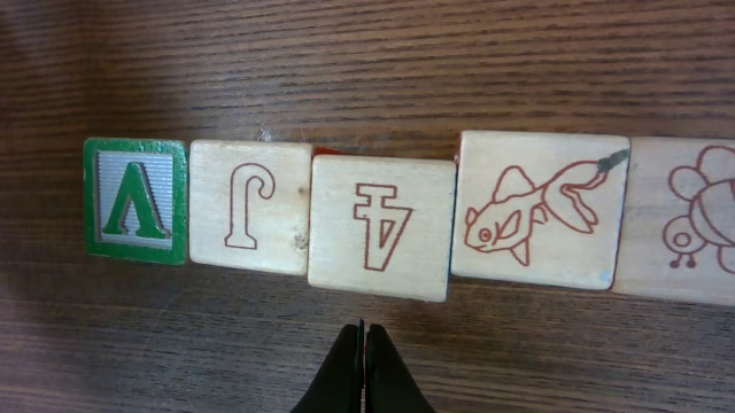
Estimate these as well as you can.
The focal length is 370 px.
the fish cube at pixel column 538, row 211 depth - 7.0 centimeters
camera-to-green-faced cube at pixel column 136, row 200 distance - 8.9 centimeters
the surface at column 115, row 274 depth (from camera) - 12.8 centimeters
